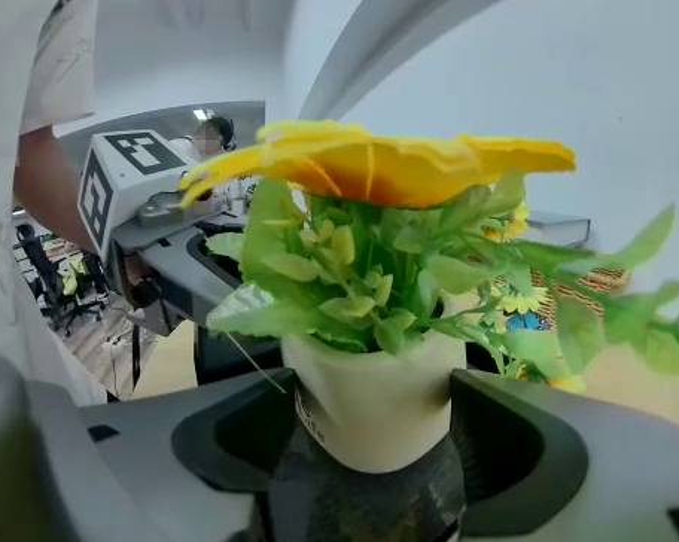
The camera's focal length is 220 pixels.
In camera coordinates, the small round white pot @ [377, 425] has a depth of 0.081 m.
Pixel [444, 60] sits 0.393 m from the camera.
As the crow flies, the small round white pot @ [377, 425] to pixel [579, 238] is 0.352 m.
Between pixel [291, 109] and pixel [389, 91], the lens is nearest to pixel [389, 91].
